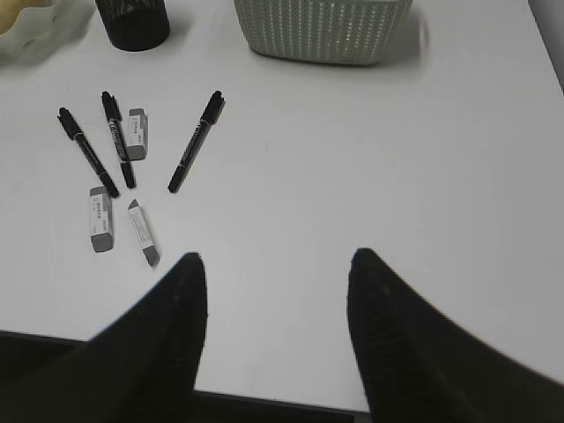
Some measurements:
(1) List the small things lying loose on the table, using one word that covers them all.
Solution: Stationery
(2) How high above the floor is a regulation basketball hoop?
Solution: About 3.05 metres (10 feet)
(3) How much distance separates the camera from the pens seen at x=196, y=140? I need it in mm. Digits only.
Solution: 425
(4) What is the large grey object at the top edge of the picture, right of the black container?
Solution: It looks like a grey basket with a woven texture.
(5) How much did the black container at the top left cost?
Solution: I can't tell what it cost from a photo.
(6) Can you measure pixel x=66, y=142 to pixel x=140, y=61? I need it in mm. Digits only.
Solution: 135
